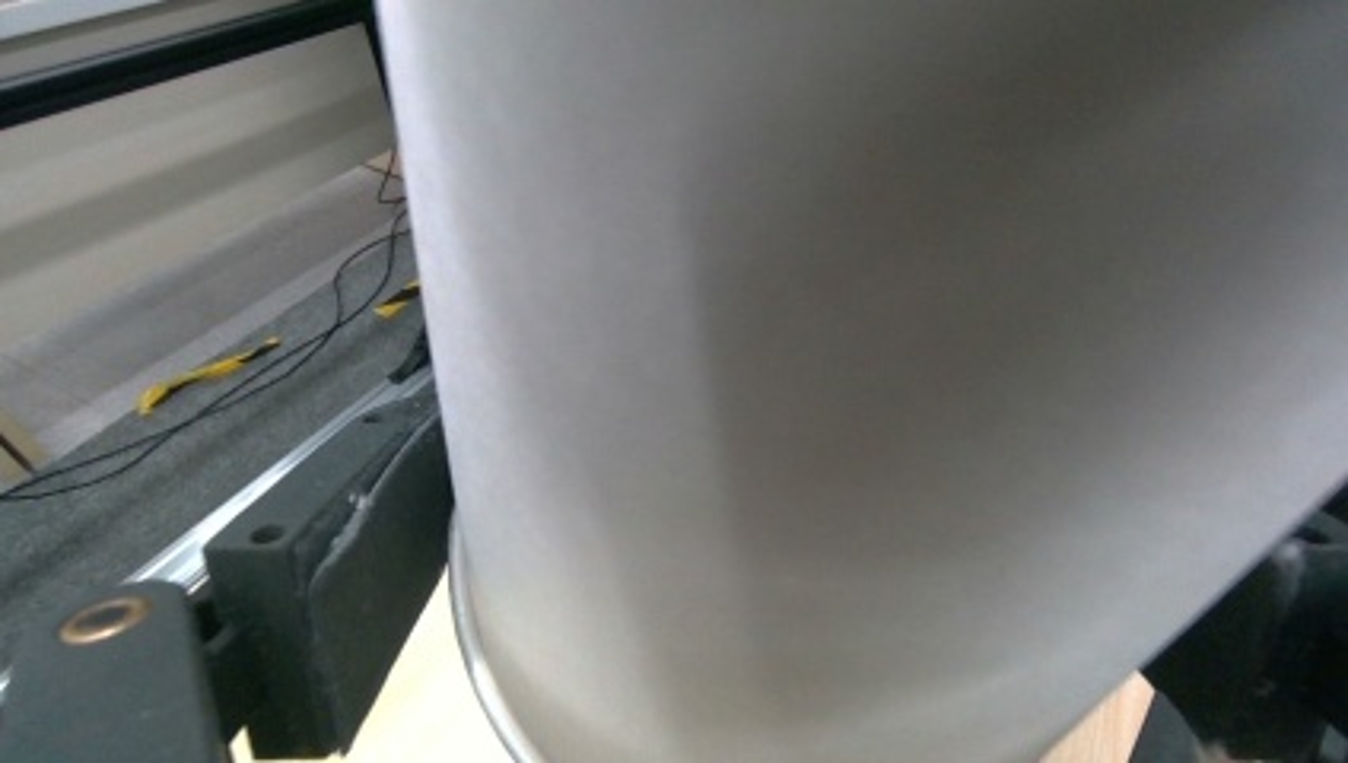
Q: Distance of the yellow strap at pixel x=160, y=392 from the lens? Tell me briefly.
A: 135.8 centimetres from the camera.
